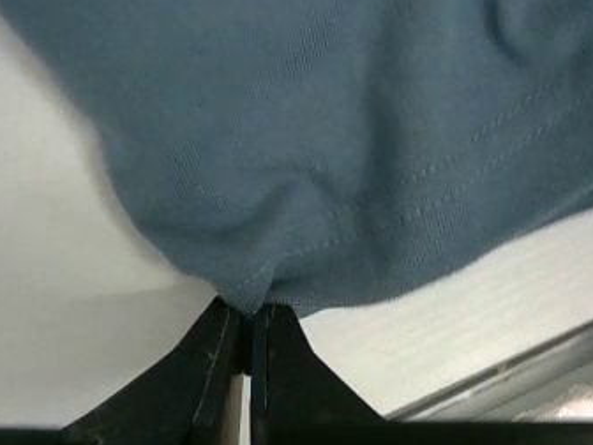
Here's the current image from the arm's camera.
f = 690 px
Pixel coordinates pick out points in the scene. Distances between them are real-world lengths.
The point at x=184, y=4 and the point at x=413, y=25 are 4.1 centimetres apart.
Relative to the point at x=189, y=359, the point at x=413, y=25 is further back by 2.4 centimetres.
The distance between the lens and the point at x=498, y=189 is 14.0 centimetres.
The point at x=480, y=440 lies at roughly 3.4 centimetres from the camera.
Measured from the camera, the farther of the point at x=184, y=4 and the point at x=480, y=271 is the point at x=480, y=271.
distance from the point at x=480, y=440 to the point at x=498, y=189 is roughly 11.2 centimetres
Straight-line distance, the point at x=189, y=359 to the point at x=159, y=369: 0.5 centimetres.
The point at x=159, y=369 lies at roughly 9.9 centimetres from the camera.
